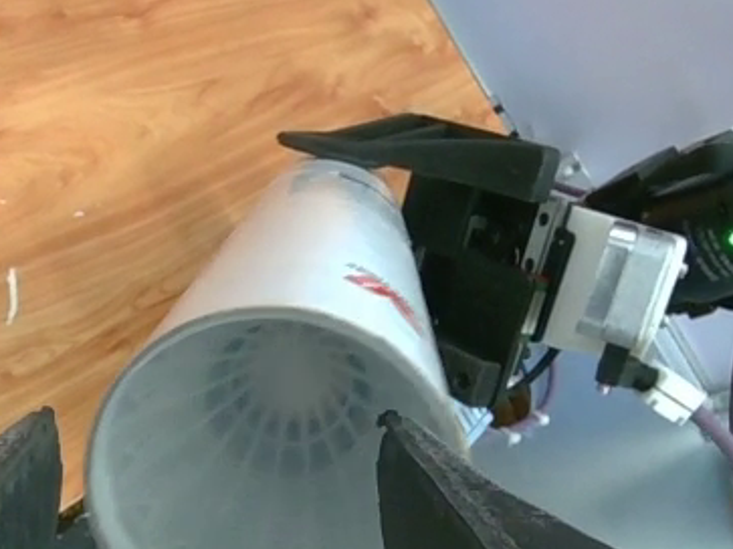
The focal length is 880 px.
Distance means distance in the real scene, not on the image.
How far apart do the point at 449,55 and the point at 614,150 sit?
0.199 metres

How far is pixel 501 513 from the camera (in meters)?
0.103

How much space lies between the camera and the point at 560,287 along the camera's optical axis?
1.230ft

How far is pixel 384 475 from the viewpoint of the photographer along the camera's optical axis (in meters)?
0.145

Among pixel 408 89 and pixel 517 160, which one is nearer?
pixel 517 160

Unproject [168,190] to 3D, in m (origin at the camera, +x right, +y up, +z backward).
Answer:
(-0.127, 0.053, -0.549)

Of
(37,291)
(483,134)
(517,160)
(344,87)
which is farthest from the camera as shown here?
(344,87)

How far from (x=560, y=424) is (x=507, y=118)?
35.2 cm

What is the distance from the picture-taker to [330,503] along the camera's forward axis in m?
0.176

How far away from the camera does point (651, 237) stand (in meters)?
0.346

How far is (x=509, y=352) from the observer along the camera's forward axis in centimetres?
38.4

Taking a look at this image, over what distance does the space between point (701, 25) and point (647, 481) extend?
15.99 inches

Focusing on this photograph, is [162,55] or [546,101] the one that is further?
[546,101]

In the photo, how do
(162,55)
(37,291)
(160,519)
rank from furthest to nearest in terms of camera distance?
1. (162,55)
2. (37,291)
3. (160,519)

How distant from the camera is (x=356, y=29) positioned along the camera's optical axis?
759mm

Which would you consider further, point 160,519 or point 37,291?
point 37,291

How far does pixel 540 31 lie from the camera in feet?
2.990

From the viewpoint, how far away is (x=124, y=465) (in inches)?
6.01

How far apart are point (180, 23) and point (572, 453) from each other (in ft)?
1.501

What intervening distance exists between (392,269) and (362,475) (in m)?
0.052

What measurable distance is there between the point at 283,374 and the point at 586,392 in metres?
0.629

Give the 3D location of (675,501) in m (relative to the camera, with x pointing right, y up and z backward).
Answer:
(0.274, -0.206, -0.826)

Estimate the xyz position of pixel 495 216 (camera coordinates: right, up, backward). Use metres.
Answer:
(0.056, 0.025, -0.409)
